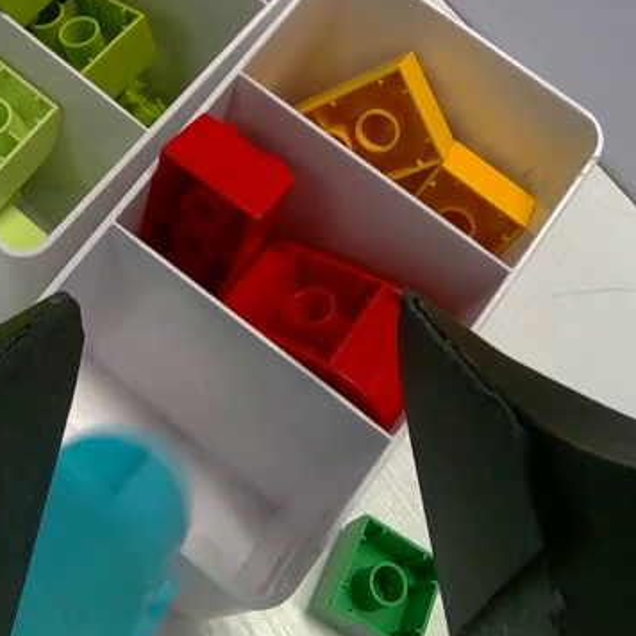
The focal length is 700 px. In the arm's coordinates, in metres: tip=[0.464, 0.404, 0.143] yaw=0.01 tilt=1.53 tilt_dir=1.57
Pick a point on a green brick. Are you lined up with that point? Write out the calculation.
Green brick: at (376, 594)
Where the gripper would land if lowered vertically: (143, 478)
Error right in the image ≈ 0.079 m
Error up in the image ≈ -0.034 m
Image right, in the arm's axes = (cos(yaw), sin(yaw)) = (cos(0.01), sin(0.01)) = (1.000, 0.010)
Image up, in the arm's axes = (-sin(yaw), cos(yaw)) = (-0.010, 1.000)
Move = error right · image right + error up · image up = 0.079 · (1.000, 0.010) + (-0.034) · (-0.010, 1.000) = (0.079, -0.033) m
Target = tip + move = (0.464, 0.404) + (0.079, -0.033) = (0.543, 0.371) m
Length of the move = √(0.079² + (-0.033)²) = 0.086 m
Lined up (within 0.02 m)? 0.086 ≥ 0.02, so no
